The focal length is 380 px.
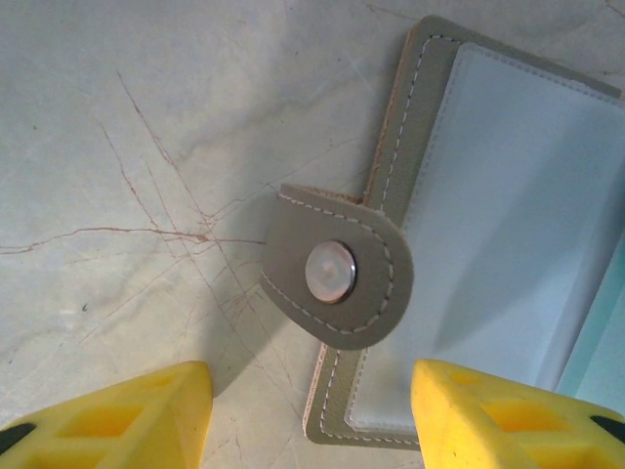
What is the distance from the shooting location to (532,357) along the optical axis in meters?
0.104

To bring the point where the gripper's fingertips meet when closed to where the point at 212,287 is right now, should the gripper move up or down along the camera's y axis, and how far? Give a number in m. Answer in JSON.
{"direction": "up", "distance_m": 0.023}

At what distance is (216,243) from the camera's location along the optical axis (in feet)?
0.286

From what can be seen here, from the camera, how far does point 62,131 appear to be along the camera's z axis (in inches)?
3.03

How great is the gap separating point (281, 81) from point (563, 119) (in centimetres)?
7.1

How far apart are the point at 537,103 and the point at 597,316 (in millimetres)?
61

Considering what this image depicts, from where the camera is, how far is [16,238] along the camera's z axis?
7.9 centimetres

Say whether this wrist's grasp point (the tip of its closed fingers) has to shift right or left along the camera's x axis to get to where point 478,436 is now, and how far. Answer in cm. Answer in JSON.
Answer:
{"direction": "right", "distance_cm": 2.6}

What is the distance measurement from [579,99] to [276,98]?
0.076 meters

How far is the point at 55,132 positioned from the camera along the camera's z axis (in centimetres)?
7.7

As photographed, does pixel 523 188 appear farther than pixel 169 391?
Yes

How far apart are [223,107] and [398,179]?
0.042m

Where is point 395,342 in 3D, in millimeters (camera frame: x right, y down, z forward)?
(22, 26, 95)

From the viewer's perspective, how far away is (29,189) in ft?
0.255

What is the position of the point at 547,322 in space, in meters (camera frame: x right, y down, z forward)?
(0.065, 0.024, 0.103)

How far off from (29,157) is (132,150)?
0.065 feet

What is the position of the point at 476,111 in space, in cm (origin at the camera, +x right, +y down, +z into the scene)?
(4.0, -2.9, 9.1)

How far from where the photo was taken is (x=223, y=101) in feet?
0.268

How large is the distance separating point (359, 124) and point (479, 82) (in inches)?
1.23

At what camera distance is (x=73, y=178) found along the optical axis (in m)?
0.079

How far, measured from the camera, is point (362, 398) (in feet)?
0.314

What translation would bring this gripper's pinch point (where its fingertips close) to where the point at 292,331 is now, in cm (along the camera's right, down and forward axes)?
(-0.4, -1.1, 0.2)

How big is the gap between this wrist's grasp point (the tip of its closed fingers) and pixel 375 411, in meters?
0.020
